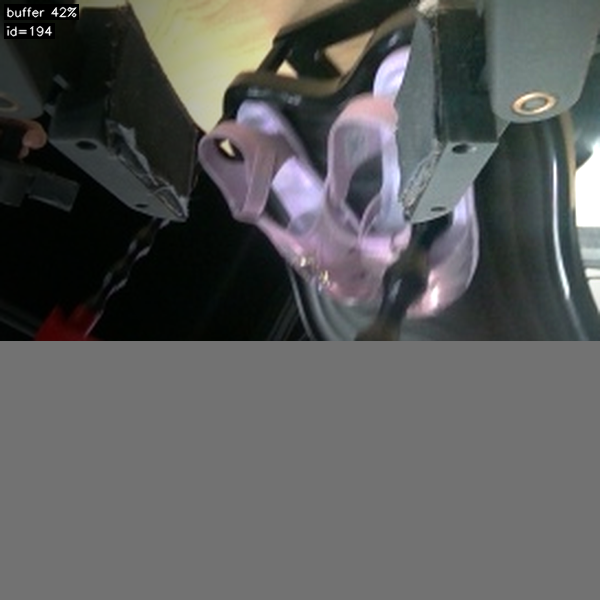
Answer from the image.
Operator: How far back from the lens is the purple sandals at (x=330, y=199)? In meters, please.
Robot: roughly 0.326 m
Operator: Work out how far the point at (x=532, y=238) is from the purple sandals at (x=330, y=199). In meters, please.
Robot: roughly 0.129 m
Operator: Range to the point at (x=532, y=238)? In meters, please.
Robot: roughly 0.259 m
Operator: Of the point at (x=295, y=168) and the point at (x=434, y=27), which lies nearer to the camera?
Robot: the point at (x=434, y=27)
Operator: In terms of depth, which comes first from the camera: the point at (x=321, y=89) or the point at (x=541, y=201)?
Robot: the point at (x=541, y=201)
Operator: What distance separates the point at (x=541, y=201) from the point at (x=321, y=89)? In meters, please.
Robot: roughly 0.154 m
